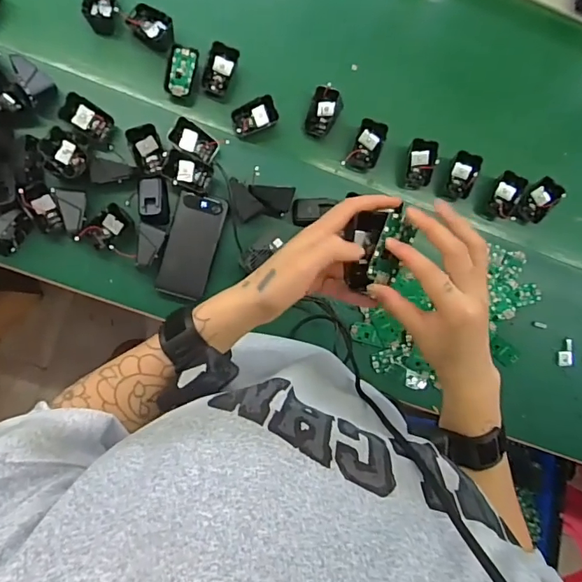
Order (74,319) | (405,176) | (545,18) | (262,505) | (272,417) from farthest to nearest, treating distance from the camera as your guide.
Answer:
(74,319)
(545,18)
(405,176)
(272,417)
(262,505)

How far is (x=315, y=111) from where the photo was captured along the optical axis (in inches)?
29.40

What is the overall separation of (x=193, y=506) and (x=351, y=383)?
0.34m

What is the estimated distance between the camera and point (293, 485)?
274mm

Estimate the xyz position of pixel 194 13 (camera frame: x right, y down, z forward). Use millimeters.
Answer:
(-167, -479, 833)

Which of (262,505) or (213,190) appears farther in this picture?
(213,190)

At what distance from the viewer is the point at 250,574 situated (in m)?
0.22

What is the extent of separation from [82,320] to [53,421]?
1.17m

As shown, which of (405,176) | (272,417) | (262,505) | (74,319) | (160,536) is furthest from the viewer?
(74,319)

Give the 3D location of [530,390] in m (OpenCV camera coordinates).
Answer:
(0.407, 0.169, 0.818)

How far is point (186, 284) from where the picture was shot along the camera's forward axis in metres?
0.71

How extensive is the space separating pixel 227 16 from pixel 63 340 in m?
1.02

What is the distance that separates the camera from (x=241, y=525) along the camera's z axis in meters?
0.24

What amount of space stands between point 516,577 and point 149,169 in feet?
2.15

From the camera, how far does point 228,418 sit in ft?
1.01

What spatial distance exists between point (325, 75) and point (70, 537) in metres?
0.88

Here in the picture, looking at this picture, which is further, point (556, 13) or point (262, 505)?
point (556, 13)

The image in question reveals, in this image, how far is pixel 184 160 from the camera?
2.295 feet

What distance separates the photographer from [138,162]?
0.70 metres

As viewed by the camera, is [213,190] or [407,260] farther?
[213,190]

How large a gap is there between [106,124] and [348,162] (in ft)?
1.22

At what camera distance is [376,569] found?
0.24 metres

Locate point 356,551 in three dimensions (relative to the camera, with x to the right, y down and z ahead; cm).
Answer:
(3.3, 13.3, 24.6)
